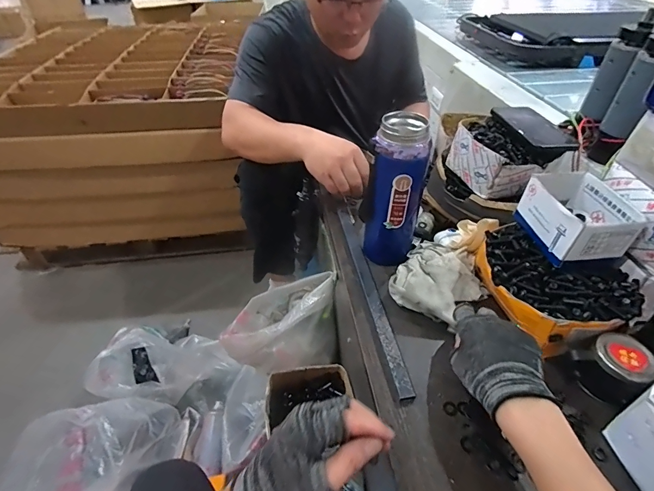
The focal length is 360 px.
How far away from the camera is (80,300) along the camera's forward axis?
1363mm

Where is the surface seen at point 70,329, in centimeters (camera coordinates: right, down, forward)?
(-89.1, 29.2, 126.1)

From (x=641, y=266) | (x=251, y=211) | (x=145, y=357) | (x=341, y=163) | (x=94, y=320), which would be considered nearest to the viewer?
(x=641, y=266)

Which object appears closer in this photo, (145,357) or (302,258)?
(302,258)

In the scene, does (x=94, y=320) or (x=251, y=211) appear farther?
(x=94, y=320)

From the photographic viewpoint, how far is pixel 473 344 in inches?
15.26

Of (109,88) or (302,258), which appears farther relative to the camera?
(109,88)

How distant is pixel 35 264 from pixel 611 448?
175.2 centimetres

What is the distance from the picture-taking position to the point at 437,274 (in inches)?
20.98

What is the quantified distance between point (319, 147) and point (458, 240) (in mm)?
289

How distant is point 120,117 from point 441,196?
1018mm

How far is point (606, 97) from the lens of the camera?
26.72 inches

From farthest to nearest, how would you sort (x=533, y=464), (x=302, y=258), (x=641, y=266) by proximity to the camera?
(x=302, y=258), (x=641, y=266), (x=533, y=464)

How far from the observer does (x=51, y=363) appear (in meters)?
1.218

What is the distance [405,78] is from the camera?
0.978 m

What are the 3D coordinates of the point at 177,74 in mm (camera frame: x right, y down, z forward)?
(-520, -594, 1263)

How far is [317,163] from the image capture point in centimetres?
66.0

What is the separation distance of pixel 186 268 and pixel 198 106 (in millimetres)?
637

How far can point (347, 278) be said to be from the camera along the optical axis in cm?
57.2

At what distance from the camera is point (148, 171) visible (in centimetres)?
126.4

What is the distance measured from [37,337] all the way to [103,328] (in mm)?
193

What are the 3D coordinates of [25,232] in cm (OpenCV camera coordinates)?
(-109.4, -4.6, 131.6)

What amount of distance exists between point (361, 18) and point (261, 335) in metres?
0.682
